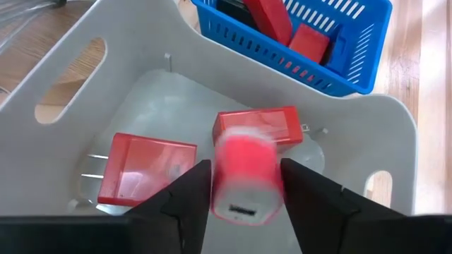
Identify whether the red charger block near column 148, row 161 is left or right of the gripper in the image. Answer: left
